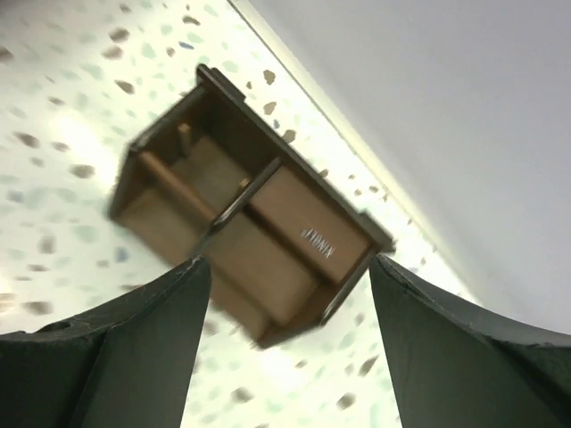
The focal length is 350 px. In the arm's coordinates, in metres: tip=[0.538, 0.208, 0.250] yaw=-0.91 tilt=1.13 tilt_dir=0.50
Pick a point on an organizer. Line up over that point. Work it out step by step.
Organizer: at (212, 185)
Going straight down, the gripper lands at: (234, 279)
Gap right in the picture ~ -0.018 m
Gap up in the picture ~ 0.090 m
Picture right, in the arm's axes = (cos(yaw), sin(yaw)) = (cos(-0.91), sin(-0.91)) = (0.614, -0.790)
Picture up, in the arm's axes = (-sin(yaw), cos(yaw)) = (0.790, 0.614)
Move = gap right * picture right + gap up * picture up = -0.018 * (0.614, -0.790) + 0.090 * (0.790, 0.614) = (0.060, 0.069) m
Target = tip + move = (0.538, 0.208) + (0.060, 0.069) = (0.598, 0.277) m
Distance to move = sqrt(0.060**2 + 0.069**2) = 0.091 m
Lined up to begin with (within 0.02 m)? 0.091 >= 0.02, so no
